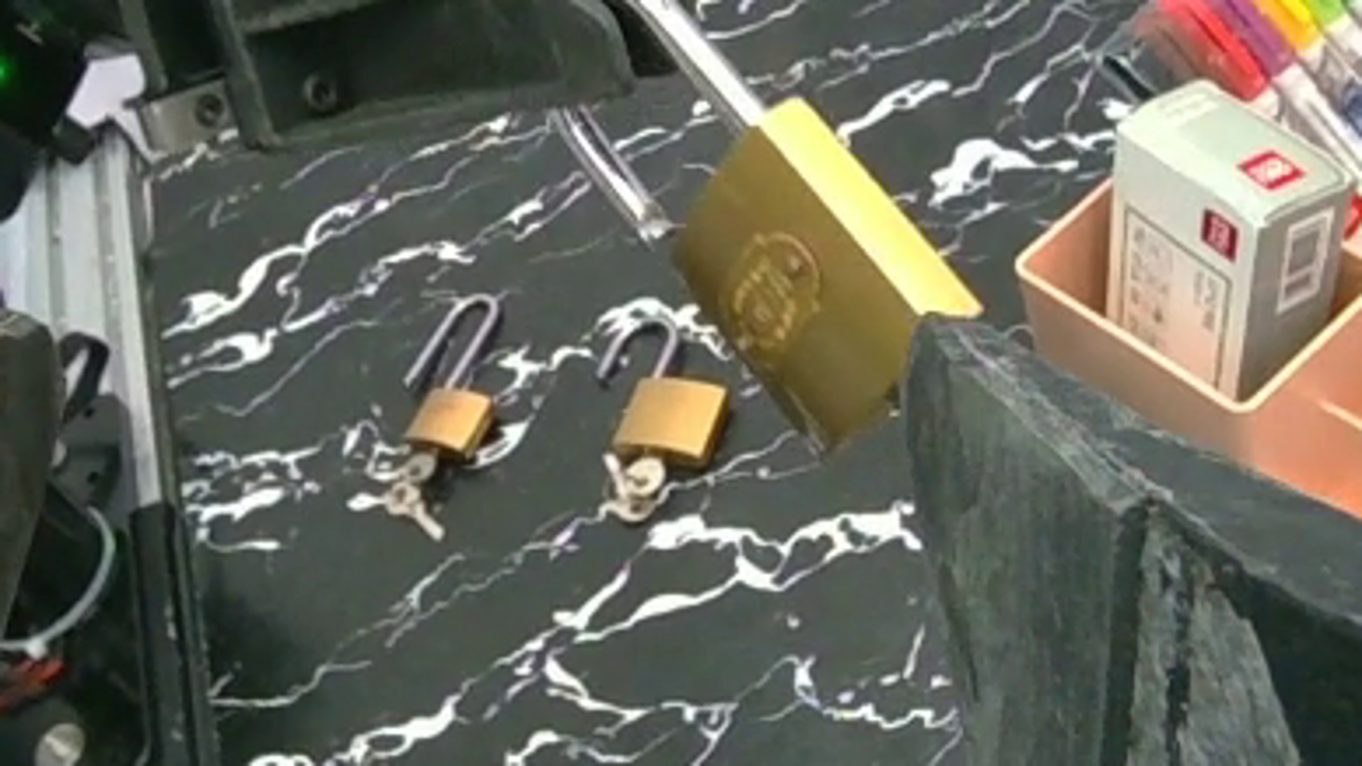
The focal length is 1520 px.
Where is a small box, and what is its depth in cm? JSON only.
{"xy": [1230, 190], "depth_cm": 39.8}
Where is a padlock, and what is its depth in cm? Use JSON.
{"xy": [821, 278], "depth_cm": 21.0}
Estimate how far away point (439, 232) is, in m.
0.702
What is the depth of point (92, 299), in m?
0.759
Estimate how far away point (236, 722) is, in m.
0.554
